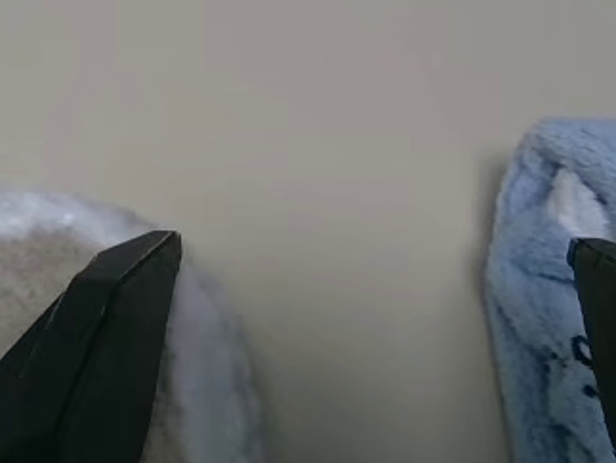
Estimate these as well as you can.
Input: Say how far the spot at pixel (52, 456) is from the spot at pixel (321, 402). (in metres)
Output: About 0.083 m
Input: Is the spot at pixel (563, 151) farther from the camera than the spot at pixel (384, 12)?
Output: No
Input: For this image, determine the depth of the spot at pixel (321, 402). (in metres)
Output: About 0.154 m
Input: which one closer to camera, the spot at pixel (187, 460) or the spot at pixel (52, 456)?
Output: The spot at pixel (52, 456)
